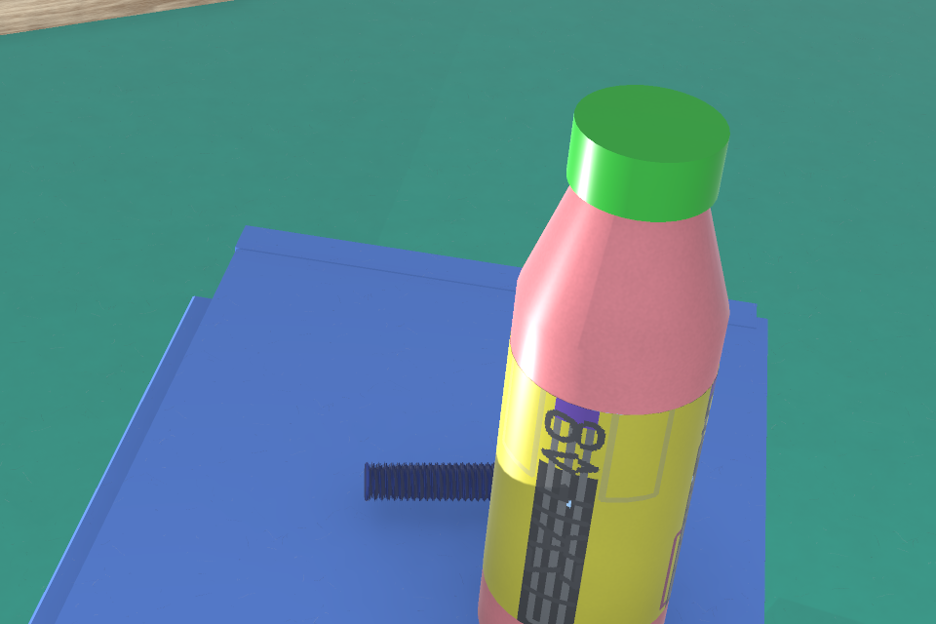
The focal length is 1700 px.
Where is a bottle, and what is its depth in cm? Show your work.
Position in the image: (610, 369)
Opposite edges: (509, 347), (717, 374)
Span in the image = sqrt((717 - 509)^2 + (374 - 347)^2) = 210 px
Real span ≈ 4.3 cm
Depth = focal length * real span / span in the image = 1700 * 4.3 / 210 = 34.8 cm
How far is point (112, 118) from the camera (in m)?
3.140
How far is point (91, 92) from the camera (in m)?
3.213
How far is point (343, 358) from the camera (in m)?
0.477
